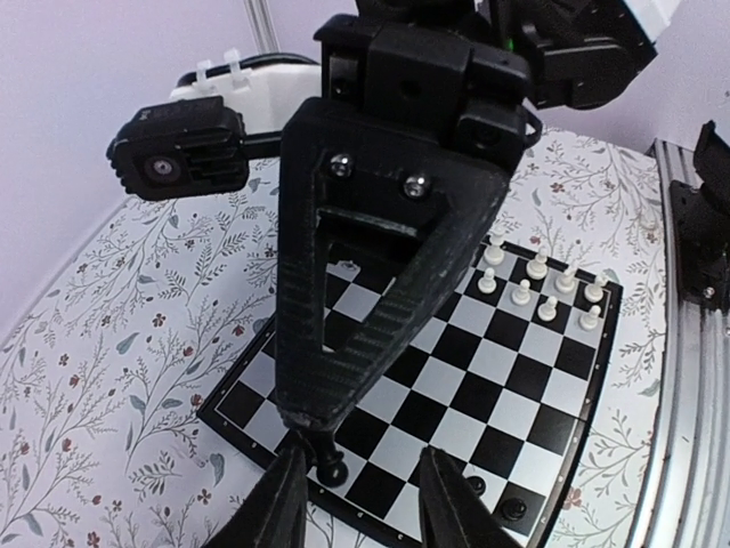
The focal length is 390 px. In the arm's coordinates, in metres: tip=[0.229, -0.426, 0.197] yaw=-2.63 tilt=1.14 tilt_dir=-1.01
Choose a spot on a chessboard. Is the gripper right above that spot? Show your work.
Chessboard: at (495, 385)
Where the gripper would land: (393, 510)
Gap right in the picture ≈ 0.081 m
Gap up in the picture ≈ 0.087 m
Picture right, in the arm's axes = (cos(yaw), sin(yaw)) = (cos(-2.63), sin(-2.63)) = (-0.872, -0.490)
Picture up, in the arm's axes = (-sin(yaw), cos(yaw)) = (0.490, -0.872)
Move = gap right × picture right + gap up × picture up = 0.081 × (-0.872, -0.490) + 0.087 × (0.490, -0.872) = (-0.028, -0.116) m
Goal = tip + move = (0.229, -0.426) + (-0.028, -0.116) = (0.201, -0.542) m
Distance to move = √((-0.028)² + (-0.116)²) = 0.119 m
Lined up (within 0.02 m)? 0.119 ≥ 0.02, so no
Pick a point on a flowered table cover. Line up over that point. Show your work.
Flowered table cover: at (110, 462)
Where the gripper would land: (393, 510)
Gap right in the picture ≈ -0.257 m
Gap up in the picture ≈ 0.017 m
Picture right, in the arm's axes = (cos(yaw), sin(yaw)) = (cos(-2.63), sin(-2.63)) = (-0.872, -0.490)
Picture up, in the arm's axes = (-sin(yaw), cos(yaw)) = (0.490, -0.872)
Move = gap right × picture right + gap up × picture up = -0.257 × (-0.872, -0.490) + 0.017 × (0.490, -0.872) = (0.232, 0.111) m
Goal = tip + move = (0.229, -0.426) + (0.232, 0.111) = (0.461, -0.315) m
Distance to move = √(0.232² + 0.111²) = 0.257 m
Lined up already (within 0.02 m)? 0.257 ≥ 0.02, so no
